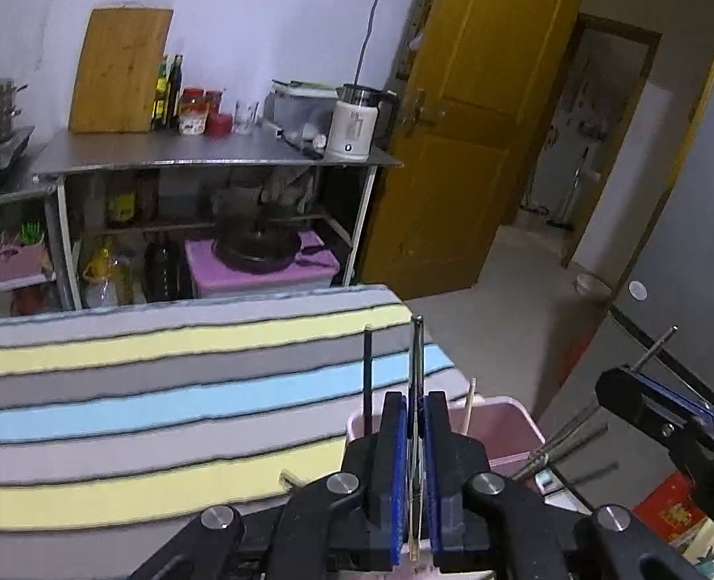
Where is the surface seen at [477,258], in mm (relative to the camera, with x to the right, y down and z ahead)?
(650, -174, 2124)

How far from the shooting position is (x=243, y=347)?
0.502 m

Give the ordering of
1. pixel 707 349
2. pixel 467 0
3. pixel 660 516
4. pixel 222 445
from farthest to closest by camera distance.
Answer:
1. pixel 467 0
2. pixel 660 516
3. pixel 707 349
4. pixel 222 445

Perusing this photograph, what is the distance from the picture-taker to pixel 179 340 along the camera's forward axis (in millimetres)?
482

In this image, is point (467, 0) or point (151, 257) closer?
point (467, 0)

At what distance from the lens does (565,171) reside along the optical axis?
3451mm

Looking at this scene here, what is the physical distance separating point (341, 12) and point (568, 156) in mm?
2946

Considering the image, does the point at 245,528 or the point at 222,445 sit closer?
the point at 245,528

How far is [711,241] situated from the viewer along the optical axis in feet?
2.346

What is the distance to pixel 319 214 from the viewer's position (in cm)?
164.5

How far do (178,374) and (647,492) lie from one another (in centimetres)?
133.7

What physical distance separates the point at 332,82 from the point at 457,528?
1728mm

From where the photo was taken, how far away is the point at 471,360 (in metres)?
1.695

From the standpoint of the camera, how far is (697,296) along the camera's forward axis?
0.766 metres

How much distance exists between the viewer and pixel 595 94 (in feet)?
9.787

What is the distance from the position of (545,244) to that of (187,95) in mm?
2980

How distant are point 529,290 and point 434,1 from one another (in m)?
1.814

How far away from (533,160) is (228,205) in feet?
9.092

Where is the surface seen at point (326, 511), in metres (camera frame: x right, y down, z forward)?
(-0.007, 0.043, 0.071)

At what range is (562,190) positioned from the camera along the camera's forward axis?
11.603 feet

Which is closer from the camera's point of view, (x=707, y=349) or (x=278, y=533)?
(x=278, y=533)

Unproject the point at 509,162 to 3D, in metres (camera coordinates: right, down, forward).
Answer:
(0.731, -0.636, 1.818)

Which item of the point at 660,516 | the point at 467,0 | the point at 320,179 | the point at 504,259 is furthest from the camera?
the point at 504,259
